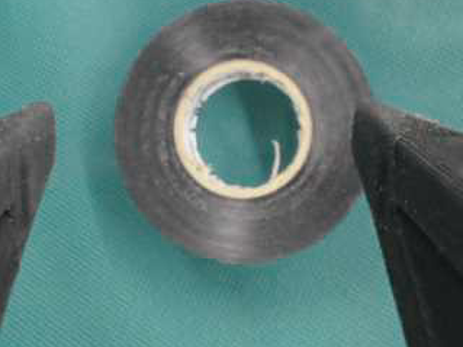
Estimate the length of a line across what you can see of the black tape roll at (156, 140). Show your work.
Actual size ≈ 6.9 cm
Edge pixels: (225, 262), (253, 2)
Size in the image = √((253 − 225)² + (262 − 2)²) = 262 px
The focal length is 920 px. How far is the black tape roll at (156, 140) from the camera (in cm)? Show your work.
Depth = focal length × actual size / size in the image = 920 × 6.9 / 262 = 24.2 cm
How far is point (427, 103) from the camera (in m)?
0.26
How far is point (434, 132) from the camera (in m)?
0.14
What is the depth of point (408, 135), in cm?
13.7
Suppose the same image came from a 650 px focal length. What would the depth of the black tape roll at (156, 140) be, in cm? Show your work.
Depth = focal length × actual size / size in the image = 650 × 6.9 / 262 = 17.1 cm
